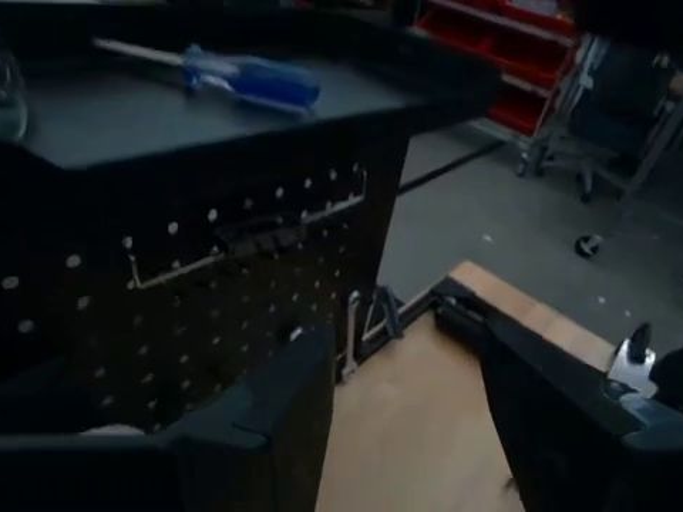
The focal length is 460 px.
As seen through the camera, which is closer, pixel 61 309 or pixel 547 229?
pixel 61 309

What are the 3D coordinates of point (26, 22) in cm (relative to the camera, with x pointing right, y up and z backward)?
(-20.7, 15.4, -31.1)

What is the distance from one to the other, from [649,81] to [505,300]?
2950mm

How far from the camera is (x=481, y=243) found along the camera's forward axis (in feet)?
8.100

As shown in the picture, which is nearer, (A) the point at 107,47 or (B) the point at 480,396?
(A) the point at 107,47

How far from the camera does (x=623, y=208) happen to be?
249.4 centimetres

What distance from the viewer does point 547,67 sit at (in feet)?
10.166

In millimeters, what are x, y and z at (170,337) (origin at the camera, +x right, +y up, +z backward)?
(-134, -64, -366)

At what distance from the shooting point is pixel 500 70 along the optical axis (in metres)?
0.365

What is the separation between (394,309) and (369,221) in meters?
0.247

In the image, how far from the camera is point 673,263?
2.646m

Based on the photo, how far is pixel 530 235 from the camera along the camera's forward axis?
8.654 ft

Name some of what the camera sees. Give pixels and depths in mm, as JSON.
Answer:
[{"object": "blue-handled screwdriver", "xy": [251, 78], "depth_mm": 316}]

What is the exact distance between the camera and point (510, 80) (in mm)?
3218

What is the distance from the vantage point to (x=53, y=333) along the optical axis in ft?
0.940

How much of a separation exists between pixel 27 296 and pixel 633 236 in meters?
3.298

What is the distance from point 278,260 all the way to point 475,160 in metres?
3.276

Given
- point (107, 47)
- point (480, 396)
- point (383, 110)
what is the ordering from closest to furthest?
point (383, 110) < point (107, 47) < point (480, 396)
